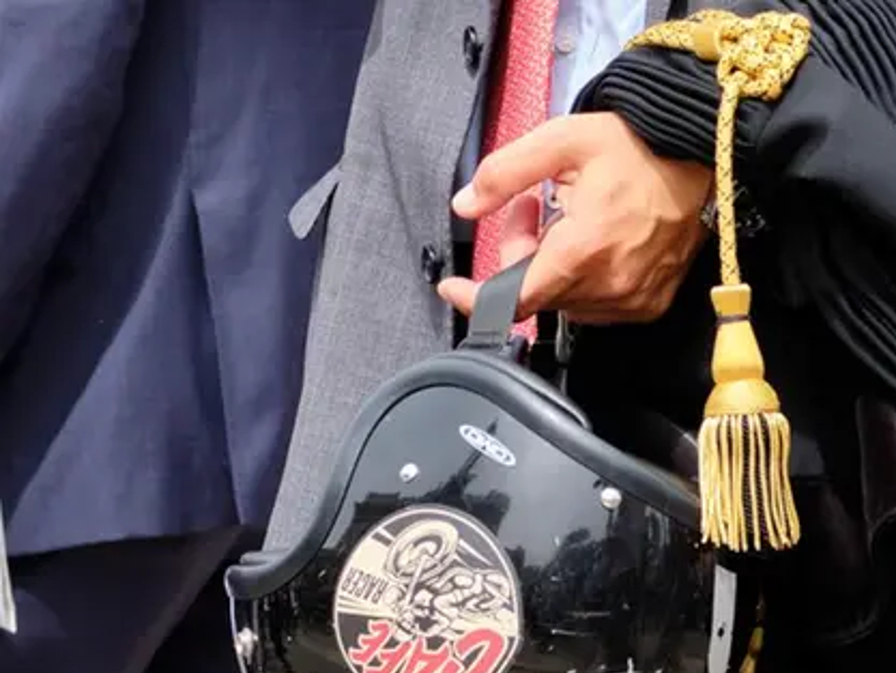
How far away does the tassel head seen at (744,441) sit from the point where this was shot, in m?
Roughly 1.53m.
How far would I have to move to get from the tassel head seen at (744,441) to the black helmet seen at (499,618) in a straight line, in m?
Roughly 0.15m.
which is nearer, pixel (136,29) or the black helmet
The black helmet.
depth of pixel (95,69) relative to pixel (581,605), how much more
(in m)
Roughly 0.45m.
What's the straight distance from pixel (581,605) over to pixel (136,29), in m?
Roughly 0.66m.
